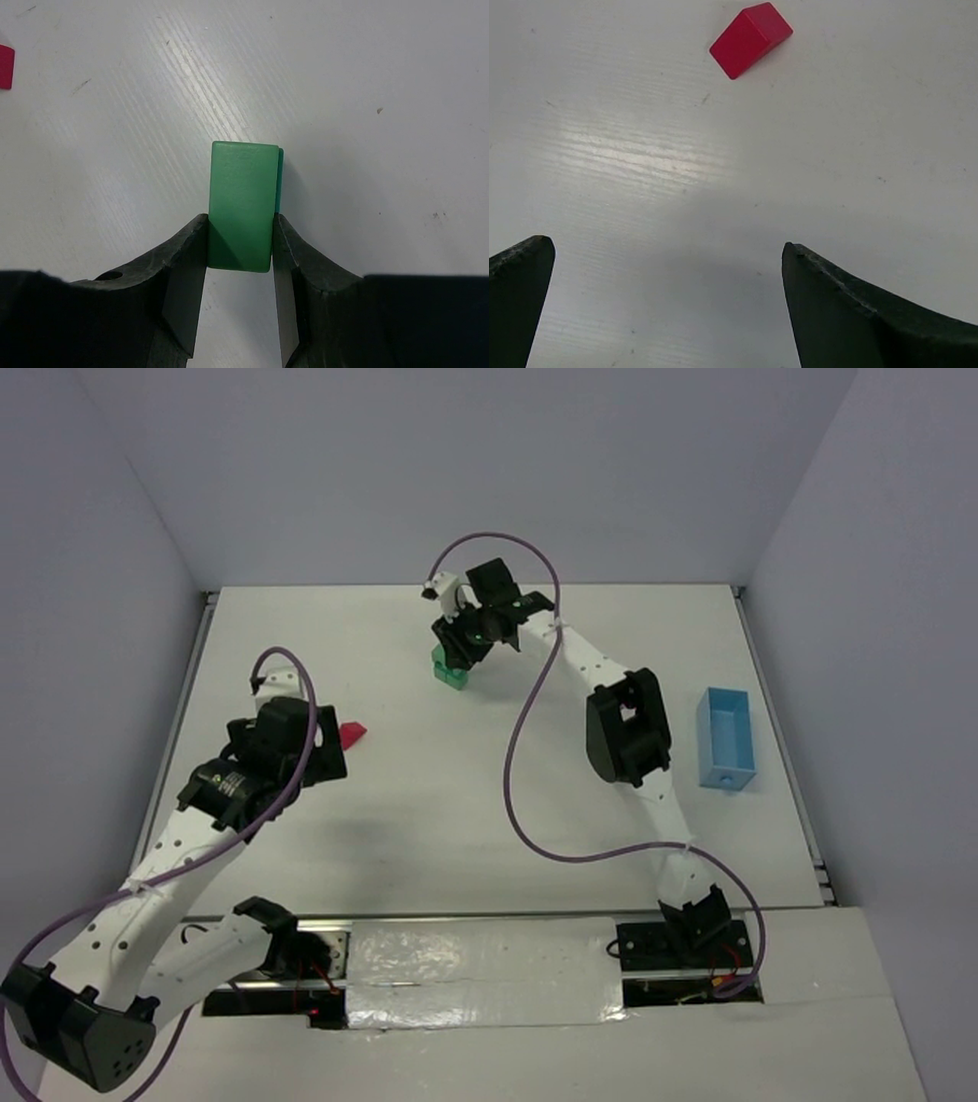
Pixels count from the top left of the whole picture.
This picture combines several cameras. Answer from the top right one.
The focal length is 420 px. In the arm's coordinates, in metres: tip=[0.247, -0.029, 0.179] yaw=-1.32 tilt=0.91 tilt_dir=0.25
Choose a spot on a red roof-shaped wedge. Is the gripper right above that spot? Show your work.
Red roof-shaped wedge: at (751, 40)
Where the gripper would land: (676, 228)
Offset right in the image ≈ 0.052 m
Offset up in the image ≈ 0.130 m
Image right, in the arm's axes = (cos(yaw), sin(yaw)) = (cos(-1.32), sin(-1.32)) = (0.248, -0.969)
Image up, in the arm's axes = (-sin(yaw), cos(yaw)) = (0.969, 0.248)
Move = offset right * image right + offset up * image up = 0.052 * (0.248, -0.969) + 0.130 * (0.969, 0.248) = (0.139, -0.018) m
New position = tip + move = (0.247, -0.029) + (0.139, -0.018) = (0.386, -0.047) m
Length of the move = sqrt(0.139^2 + (-0.018)^2) = 0.140 m
Lined up (within 0.02 m)? 0.140 >= 0.02, so no
